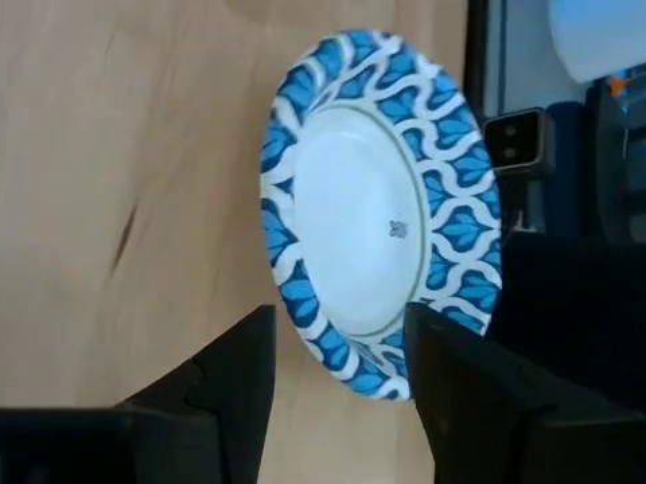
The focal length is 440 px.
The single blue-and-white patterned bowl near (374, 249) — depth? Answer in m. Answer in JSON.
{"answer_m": 0.271}
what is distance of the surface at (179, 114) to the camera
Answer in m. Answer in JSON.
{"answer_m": 0.192}
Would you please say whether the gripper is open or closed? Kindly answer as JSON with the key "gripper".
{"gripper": "open"}
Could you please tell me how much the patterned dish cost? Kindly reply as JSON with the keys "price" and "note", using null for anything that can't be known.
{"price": null, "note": "The price can't be told from the photo."}
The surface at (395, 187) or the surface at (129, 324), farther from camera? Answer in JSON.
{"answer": "surface at (395, 187)"}
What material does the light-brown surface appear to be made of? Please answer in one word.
Wood
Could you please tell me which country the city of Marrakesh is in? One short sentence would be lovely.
Marrakesh is in Morocco.
